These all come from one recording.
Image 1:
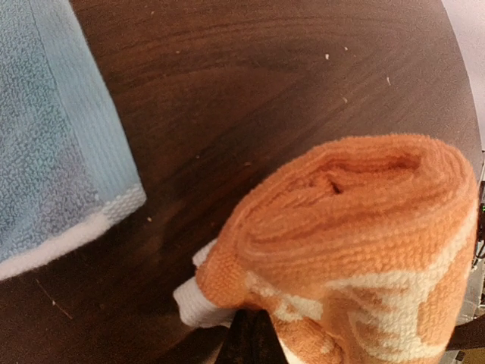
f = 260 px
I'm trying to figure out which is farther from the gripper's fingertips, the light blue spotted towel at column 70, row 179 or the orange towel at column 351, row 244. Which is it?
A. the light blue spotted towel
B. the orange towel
A.
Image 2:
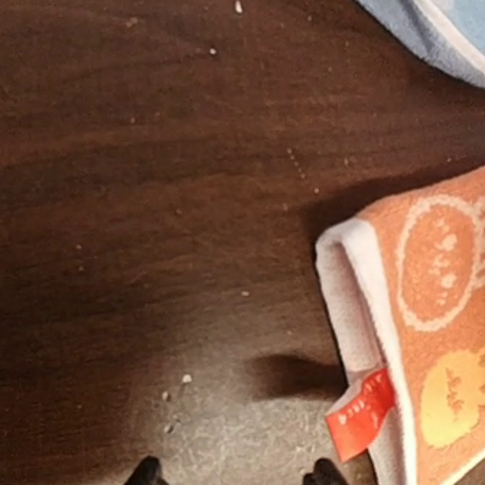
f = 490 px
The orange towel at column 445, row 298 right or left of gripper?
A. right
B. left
A.
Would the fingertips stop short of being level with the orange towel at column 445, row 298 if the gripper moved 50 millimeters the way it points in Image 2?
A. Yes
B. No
A.
